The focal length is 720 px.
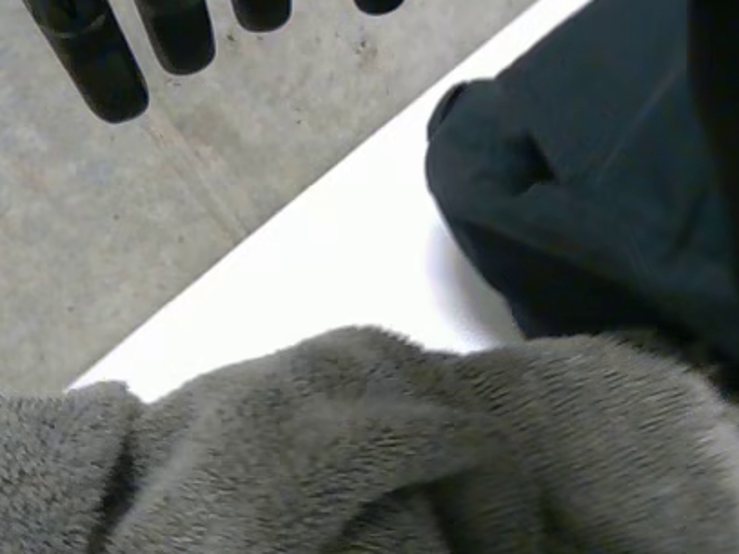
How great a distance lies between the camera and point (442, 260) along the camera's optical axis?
1.733 ft

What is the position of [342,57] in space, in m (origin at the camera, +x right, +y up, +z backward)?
(-0.026, 0.217, -0.704)

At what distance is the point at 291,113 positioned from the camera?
687 mm

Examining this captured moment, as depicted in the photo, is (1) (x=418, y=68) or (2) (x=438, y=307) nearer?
(2) (x=438, y=307)

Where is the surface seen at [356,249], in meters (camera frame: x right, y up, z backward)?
(-0.010, 0.022, -0.588)

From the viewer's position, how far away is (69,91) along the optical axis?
0.592 meters

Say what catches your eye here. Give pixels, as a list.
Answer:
- navy garment (596, 200)
- grey cloth (362, 527)

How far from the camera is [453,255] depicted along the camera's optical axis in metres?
0.529

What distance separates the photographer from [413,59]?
74.5 cm

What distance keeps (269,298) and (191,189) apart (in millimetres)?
140

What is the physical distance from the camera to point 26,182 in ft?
1.924

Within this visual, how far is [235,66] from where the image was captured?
2.145 feet

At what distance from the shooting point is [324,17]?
2.257 feet

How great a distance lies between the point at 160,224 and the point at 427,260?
25.6 cm

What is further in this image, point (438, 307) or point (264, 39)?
point (264, 39)

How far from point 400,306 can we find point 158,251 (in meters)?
0.256

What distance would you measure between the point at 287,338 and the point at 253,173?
0.676ft
